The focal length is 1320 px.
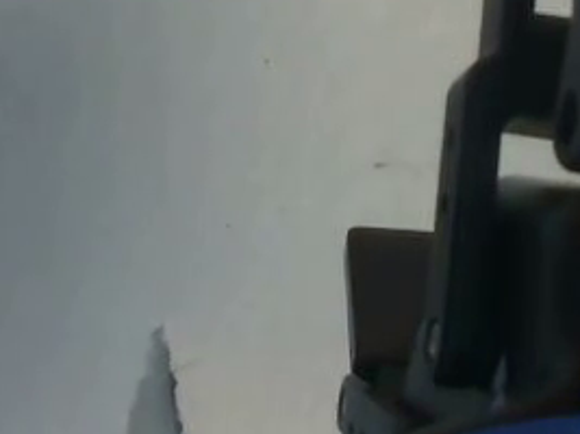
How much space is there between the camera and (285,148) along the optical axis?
430mm

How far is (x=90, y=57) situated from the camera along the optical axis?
39.6 centimetres

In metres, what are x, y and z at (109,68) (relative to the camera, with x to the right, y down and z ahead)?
(-0.054, -0.045, 0.399)

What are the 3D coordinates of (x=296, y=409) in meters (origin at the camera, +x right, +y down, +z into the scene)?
(0.003, 0.075, 0.513)

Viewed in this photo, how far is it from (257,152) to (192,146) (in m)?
0.022

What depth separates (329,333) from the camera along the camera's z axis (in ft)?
1.608

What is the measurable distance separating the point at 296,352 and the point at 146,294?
66 millimetres

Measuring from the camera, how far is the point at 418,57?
1.363 ft

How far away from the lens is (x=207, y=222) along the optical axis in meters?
0.445

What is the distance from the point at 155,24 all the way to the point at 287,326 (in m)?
0.139

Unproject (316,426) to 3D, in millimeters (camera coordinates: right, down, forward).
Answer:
(10, 83, 522)

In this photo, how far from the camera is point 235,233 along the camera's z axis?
450 mm

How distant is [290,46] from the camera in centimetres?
40.5

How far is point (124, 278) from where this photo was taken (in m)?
0.456

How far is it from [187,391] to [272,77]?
139 millimetres

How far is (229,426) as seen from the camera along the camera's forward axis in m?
0.507
